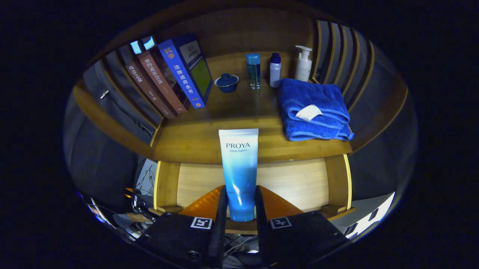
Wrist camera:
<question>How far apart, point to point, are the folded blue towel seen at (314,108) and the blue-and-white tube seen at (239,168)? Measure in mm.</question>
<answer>201mm</answer>
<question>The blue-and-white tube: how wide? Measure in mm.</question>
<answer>33mm</answer>
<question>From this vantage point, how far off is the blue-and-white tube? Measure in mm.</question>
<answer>114mm</answer>
